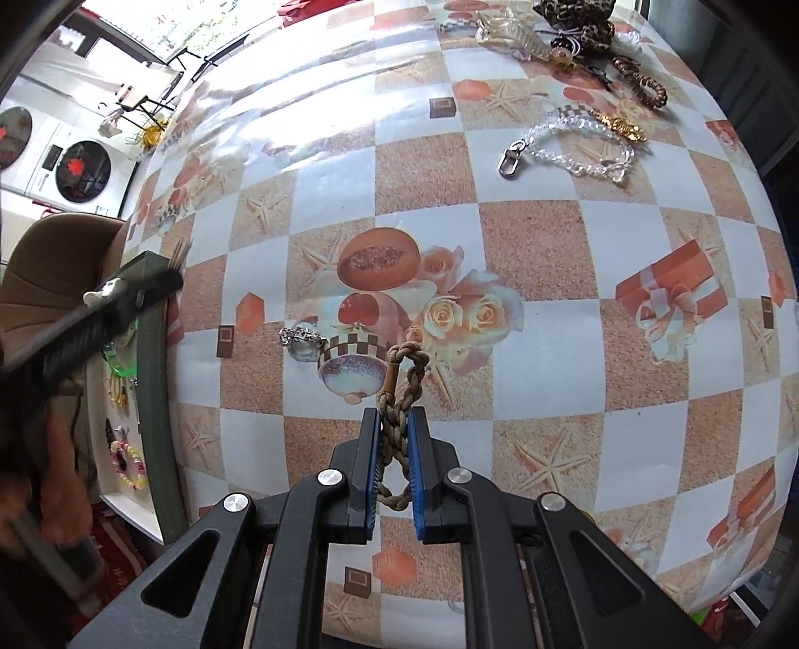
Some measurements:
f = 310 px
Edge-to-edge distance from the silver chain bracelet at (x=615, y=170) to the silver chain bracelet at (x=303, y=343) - 15.5 cm
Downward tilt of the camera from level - 73°
